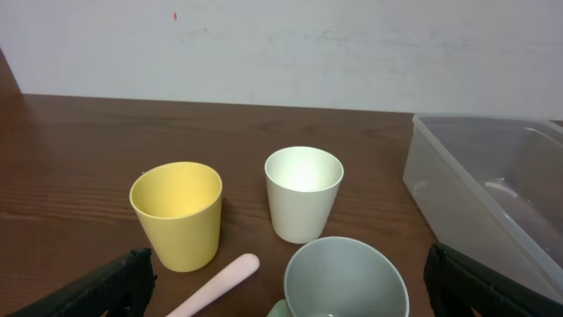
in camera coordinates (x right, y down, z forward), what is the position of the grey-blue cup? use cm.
[4.6, 9.4, 21.9]
